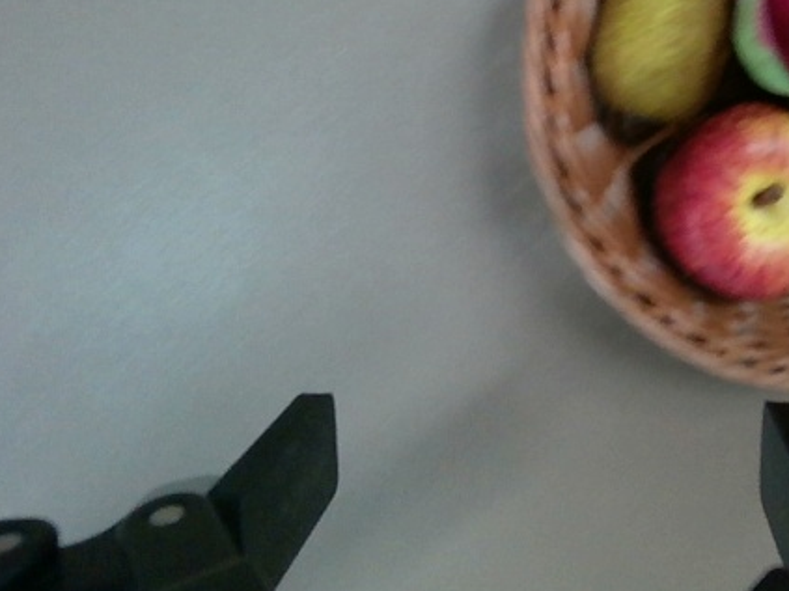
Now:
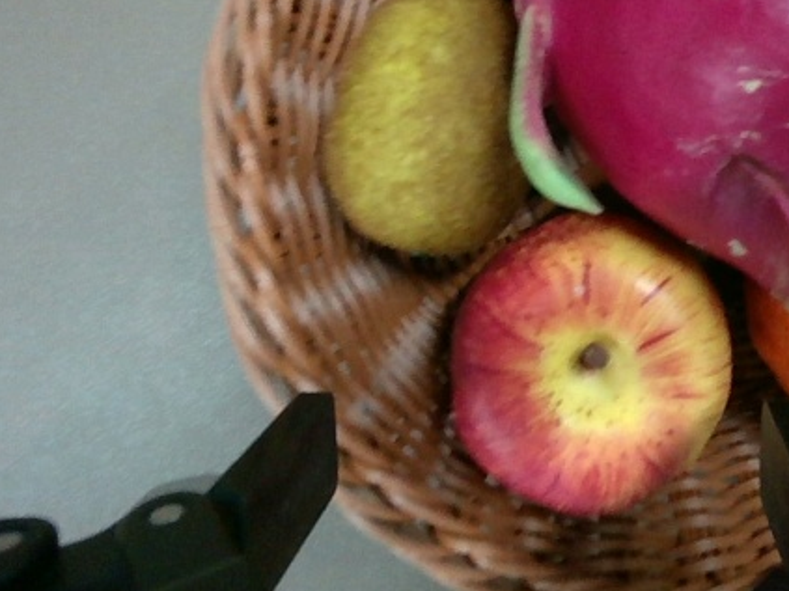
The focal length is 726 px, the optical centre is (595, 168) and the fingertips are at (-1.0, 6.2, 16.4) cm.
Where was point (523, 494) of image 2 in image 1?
[712, 281]
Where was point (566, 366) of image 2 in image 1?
[750, 199]
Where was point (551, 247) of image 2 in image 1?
[747, 120]
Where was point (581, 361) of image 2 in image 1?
[759, 197]
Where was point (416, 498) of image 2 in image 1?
[643, 276]
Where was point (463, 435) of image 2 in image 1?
[671, 241]
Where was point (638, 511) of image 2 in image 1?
[766, 311]
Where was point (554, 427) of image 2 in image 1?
[740, 239]
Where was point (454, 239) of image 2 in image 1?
[679, 110]
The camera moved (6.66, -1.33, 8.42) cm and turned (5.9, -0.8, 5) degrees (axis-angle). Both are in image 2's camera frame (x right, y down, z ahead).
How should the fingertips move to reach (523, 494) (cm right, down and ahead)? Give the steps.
In image 1: (712, 281)
Lens distortion: small
Without the rotation = (712, 281) rotated by (-5.9, 0.8, -5) degrees = (738, 348)
Shift in x = 738 − 523 = 215 px
Pixels from centre = 738 − 595 = 143 px
Depth = (focal length × move right − pixels from centre × move ahead) ÷ shift = (726 × 6.66 − 143 × 8.42) ÷ 215 = (4835.16 − 1204.06) ÷ 215 = 3631.1 ÷ 215 = 16.9 cm
Right of the camera = (x − centre x) × depth ÷ focal length = (523 − 595) × 16.9 ÷ 726 = -1.7 cm
Down from the camera = (y − centre y) × depth ÷ focal length = (494 − 168) × 16.9 ÷ 726 = 7.6 cm
From the fingertips = (right, down, depth) − fingertips = (-1.7, 7.6, 16.9) − (-1.0, 6.2, 16.4) = (-0.7, 1.4, 0.5) cm
Would the fingertips close on that exact spot? maybe
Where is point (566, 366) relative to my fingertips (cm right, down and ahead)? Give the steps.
In image 1: (750, 199)
Lens distortion: small
Without the rotation = (750, 199) rotated by (-5.9, 0.8, -5) degrees = (767, 260)
Shift in x = 767 − 566 = 201 px
Pixels from centre = 767 − 595 = 172 px
Depth = (focal length × move right − pixels from centre × move ahead) ÷ shift = (726 × 6.66 − 172 × 8.42) ÷ 201 = (4835.16 − 1448.24) ÷ 201 = 3386.92 ÷ 201 = 16.9 cm
Right of the camera = (x − centre x) × depth ÷ focal length = (566 − 595) × 16.9 ÷ 726 = -0.7 cm
Down from the camera = (y − centre y) × depth ÷ focal length = (366 − 168) × 16.9 ÷ 726 = 4.6 cm
From the fingertips = (right, down, depth) − fingertips = (-0.7, 4.6, 16.9) − (-1.0, 6.2, 16.4) = (0.3, -1.6, 0.5) cm
Would the fingertips close on that exact spot? maybe
